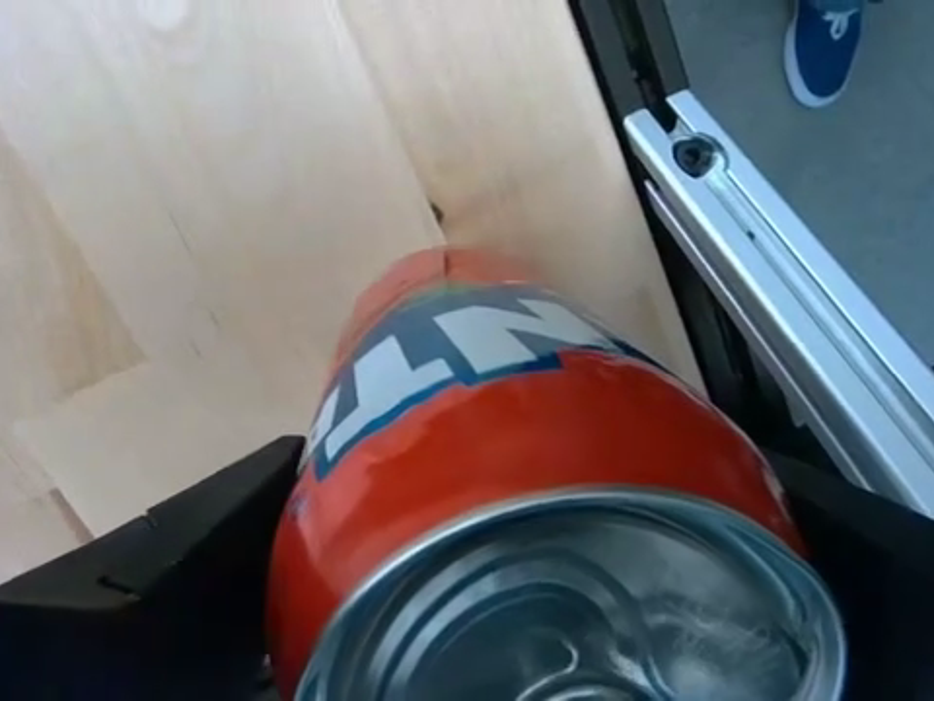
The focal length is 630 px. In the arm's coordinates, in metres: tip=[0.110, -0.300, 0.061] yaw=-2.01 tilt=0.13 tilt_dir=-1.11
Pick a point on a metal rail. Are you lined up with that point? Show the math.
Metal rail: pixel (818, 333)
Spot straight below the gripper: (510, 465)
Gap right in the picture ≈ 0.073 m
Gap up in the picture ≈ 0.017 m
Picture right, in the arm's axes = (cos(yaw), sin(yaw)) = (cos(-2.01), sin(-2.01)) = (-0.425, -0.905)
Picture up, in the arm's axes = (-sin(yaw), cos(yaw)) = (0.905, -0.425)
Move = gap right × picture right + gap up × picture up = 0.073 × (-0.425, -0.905) + 0.017 × (0.905, -0.425) = (-0.016, -0.073) m
Goal = tip + move = (0.110, -0.300) + (-0.016, -0.073) = (0.094, -0.373) m
Length of the move = √((-0.016)² + (-0.073)²) = 0.075 m
Lined up (within 0.02 m)? 0.075 ≥ 0.02, so no
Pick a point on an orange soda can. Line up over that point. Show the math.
Orange soda can: pixel (528, 485)
Spot straight below the gripper: (510, 465)
Gap right in the picture ≈ -0.008 m, ignoring height (the point only appears right of the landing spot because of the viewpoint)
Gap up in the picture ≈ 0.021 m, ignoring height (the point only appears below the landing spot because of the viewpoint)
Picture right, in the arm's axes = (cos(yaw), sin(yaw)) = (cos(-2.01), sin(-2.01)) = (-0.425, -0.905)
Picture up, in the arm's axes = (-sin(yaw), cos(yaw)) = (0.905, -0.425)
Move = gap right × picture right + gap up × picture up = -0.008 × (-0.425, -0.905) + 0.021 × (0.905, -0.425) = (0.022, -0.002) m
Goal = tip + move = (0.110, -0.300) + (0.022, -0.002) = (0.132, -0.302) m
Length of the move = √(0.022² + (-0.002)²) = 0.022 m
Lined up already (within 0.02 m)? 0.022 ≥ 0.02, so no
